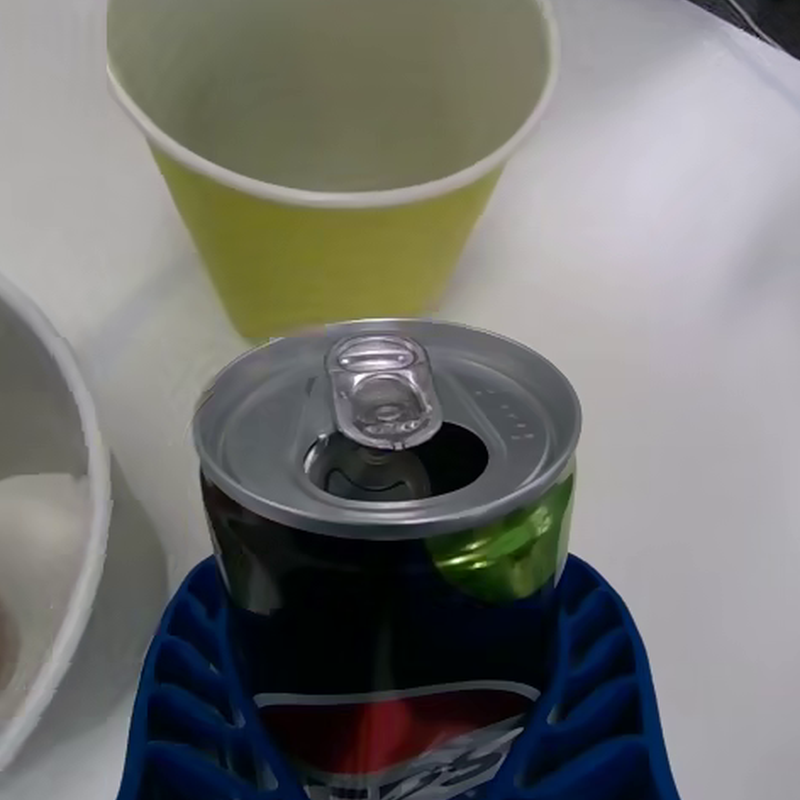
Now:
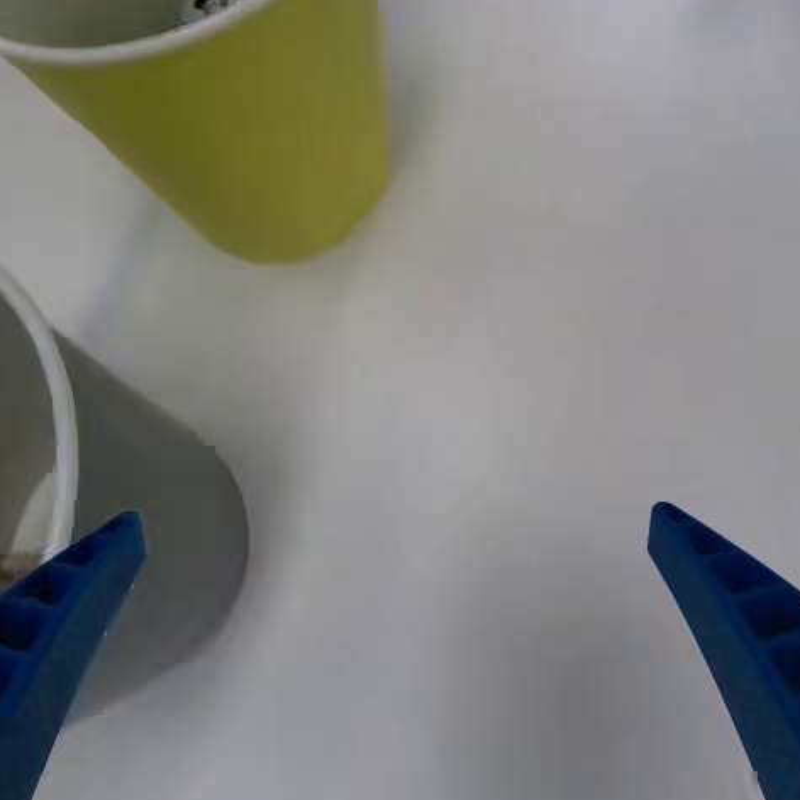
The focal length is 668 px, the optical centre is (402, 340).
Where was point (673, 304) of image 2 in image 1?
[635, 537]
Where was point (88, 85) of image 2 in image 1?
[219, 193]
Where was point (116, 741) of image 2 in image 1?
out of view
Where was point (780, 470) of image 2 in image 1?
[684, 735]
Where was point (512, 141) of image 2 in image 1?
[538, 328]
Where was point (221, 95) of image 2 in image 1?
[332, 243]
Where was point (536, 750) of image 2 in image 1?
out of view
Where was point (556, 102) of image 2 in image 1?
[588, 307]
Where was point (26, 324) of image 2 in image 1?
[84, 422]
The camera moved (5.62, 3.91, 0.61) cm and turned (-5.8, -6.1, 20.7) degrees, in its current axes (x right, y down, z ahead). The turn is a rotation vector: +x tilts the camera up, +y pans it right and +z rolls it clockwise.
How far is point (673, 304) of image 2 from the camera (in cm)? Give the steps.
Match in image 1: (635, 537)
Lens distortion: small
Without the rotation = (635, 537) rotated by (5.8, 6.1, -20.7) degrees = (757, 365)
Parallax in x = 757 − 673 = 84 px
Pixels from centre = 757 − 402 = 355 px
Depth = (focal length × move right − pixels from centre × move ahead) / parallax = (668 × 5.62 − 355 × 0.61) / 84 = (3754.16 − 216.55) / 84 = 3537.61 / 84 = 42.1 cm
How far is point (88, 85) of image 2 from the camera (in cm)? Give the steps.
Match in image 1: (219, 193)
Lens distortion: small
Without the rotation = (219, 193) rotated by (5.8, 6.1, -20.7) degrees = (237, 189)
Parallax in x = 237 − 88 = 149 px
Pixels from centre = 237 − 402 = -165 px
Depth = (focal length × move right − pixels from centre × move ahead) / parallax = (668 × 5.62 − (-165) × 0.61) / 149 = (3754.16 − (-100.65)) / 149 = 3854.81 / 149 = 25.9 cm
